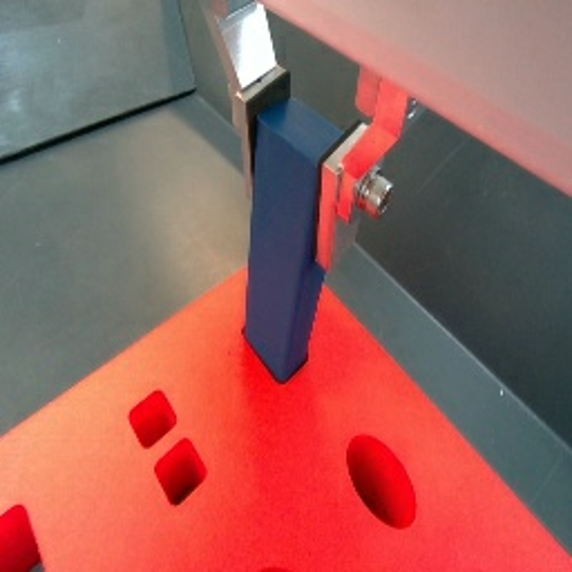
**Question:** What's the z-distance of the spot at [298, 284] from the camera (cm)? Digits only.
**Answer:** 14.7

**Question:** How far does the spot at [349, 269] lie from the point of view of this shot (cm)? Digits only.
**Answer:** 30.6

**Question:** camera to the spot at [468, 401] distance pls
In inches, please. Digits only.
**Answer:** 9.9

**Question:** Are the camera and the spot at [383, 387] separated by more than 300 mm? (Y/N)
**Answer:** N.

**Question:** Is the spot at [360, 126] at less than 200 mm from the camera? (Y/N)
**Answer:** Y.

